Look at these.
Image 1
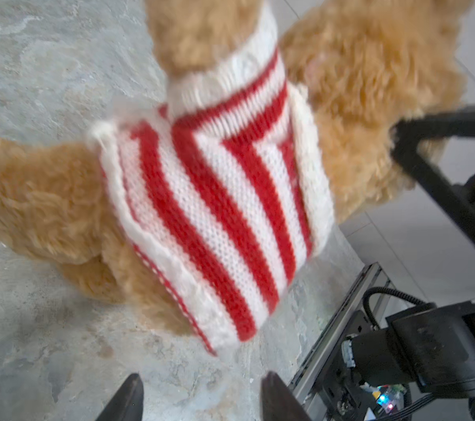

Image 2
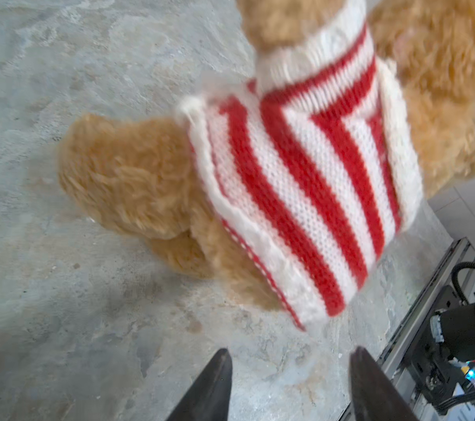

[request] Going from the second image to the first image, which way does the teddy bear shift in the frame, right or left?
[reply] left
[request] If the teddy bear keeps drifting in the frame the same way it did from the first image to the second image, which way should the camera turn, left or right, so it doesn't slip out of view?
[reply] right
